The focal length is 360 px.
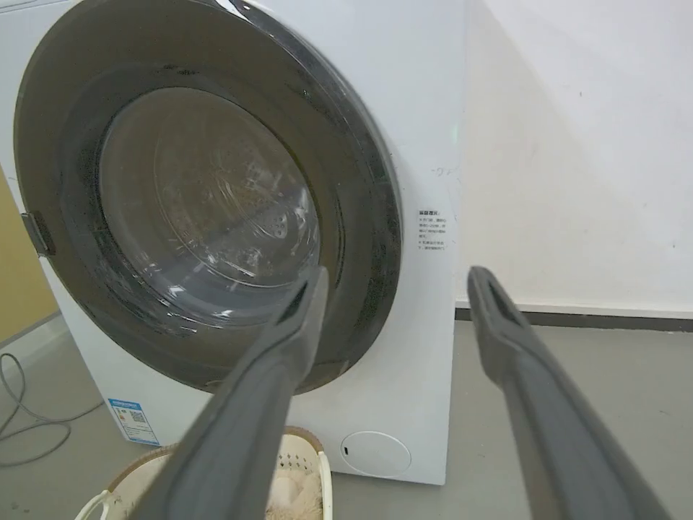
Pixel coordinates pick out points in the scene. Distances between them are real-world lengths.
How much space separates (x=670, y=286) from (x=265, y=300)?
3.207ft

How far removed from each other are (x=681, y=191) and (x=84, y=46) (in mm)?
1079

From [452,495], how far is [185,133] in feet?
2.188

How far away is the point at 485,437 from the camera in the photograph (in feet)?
2.160

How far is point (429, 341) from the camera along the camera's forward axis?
1.455 feet

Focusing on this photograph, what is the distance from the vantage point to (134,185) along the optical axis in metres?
0.500

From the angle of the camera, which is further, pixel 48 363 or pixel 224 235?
pixel 48 363

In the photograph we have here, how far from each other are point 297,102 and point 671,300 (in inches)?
40.85

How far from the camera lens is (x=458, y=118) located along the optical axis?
327mm

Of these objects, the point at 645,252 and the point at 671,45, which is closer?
the point at 671,45

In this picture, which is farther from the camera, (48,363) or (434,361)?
(48,363)

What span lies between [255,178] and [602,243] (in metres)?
0.819

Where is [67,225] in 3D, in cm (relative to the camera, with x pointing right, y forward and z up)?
(-35.6, 48.9, 4.4)

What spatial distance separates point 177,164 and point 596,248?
0.900 m

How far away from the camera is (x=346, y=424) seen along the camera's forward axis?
21.43 inches

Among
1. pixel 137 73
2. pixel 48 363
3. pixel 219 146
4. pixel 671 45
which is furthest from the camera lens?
pixel 48 363

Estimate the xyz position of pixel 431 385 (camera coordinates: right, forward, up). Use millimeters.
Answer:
(115, 474, -171)

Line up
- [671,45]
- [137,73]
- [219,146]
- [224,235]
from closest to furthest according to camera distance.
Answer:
[137,73] → [219,146] → [224,235] → [671,45]

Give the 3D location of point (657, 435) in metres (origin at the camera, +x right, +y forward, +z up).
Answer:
(0.594, 0.596, -0.340)

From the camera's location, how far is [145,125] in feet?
1.447

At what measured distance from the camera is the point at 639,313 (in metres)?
0.841

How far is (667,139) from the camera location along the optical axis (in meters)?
0.678

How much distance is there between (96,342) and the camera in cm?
61.1
